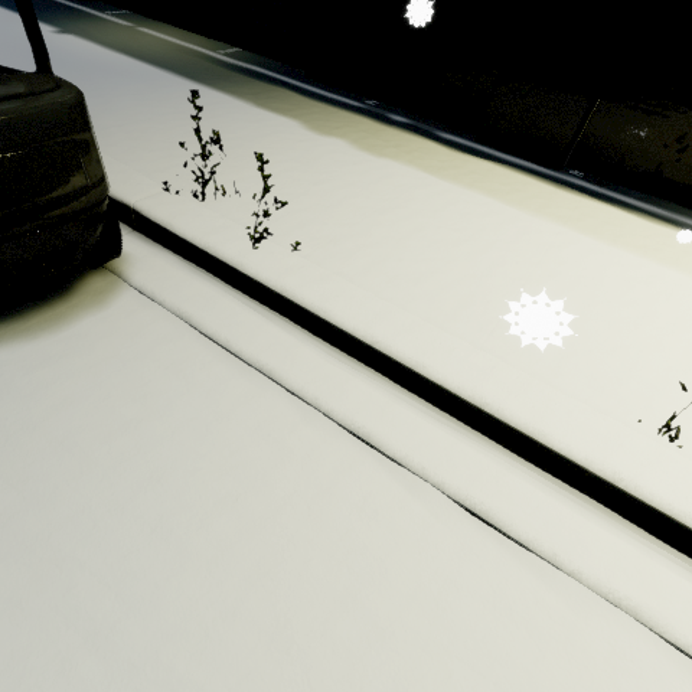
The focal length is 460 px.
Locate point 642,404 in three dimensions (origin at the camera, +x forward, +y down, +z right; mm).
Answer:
(2609, 308, 1568)

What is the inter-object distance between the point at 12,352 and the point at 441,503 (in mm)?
2369

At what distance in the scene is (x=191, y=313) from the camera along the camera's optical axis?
273 cm

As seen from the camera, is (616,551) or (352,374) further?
(352,374)

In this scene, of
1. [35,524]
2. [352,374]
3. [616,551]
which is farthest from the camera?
[352,374]

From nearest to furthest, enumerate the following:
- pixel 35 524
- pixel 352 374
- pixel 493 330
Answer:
pixel 35 524, pixel 352 374, pixel 493 330

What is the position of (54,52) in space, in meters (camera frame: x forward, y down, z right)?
(5.31, -3.61, -3.59)

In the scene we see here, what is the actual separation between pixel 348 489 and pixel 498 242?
2360mm

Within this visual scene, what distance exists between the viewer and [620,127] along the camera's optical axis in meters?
4.78

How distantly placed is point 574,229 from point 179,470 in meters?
3.67

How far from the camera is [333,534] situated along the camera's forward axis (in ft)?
6.66

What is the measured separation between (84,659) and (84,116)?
243cm

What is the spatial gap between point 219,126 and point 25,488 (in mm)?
3781

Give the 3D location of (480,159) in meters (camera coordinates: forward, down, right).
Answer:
(4.91, -1.96, 1.39)

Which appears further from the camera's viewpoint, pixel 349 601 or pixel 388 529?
pixel 388 529

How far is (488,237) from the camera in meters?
3.69

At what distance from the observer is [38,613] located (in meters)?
1.59

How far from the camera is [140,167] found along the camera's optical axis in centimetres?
355

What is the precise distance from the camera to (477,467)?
7.65ft

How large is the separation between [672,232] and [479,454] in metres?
3.33

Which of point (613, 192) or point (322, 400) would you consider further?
point (613, 192)

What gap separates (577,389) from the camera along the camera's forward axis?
8.51 feet

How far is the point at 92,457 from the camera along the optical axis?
204 cm
